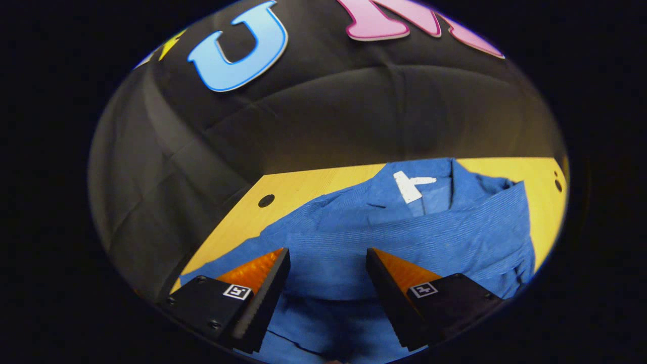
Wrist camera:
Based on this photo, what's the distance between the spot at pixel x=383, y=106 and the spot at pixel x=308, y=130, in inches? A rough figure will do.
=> Approximately 7 in
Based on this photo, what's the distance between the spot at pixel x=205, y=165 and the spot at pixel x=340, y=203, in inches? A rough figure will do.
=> Approximately 23 in
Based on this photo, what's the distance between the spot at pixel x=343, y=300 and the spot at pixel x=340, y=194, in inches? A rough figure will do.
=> Approximately 9 in
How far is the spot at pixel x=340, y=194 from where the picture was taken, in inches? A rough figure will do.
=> Approximately 13 in
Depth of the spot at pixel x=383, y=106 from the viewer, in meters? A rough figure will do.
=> Approximately 0.27 m
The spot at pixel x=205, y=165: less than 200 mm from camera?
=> No
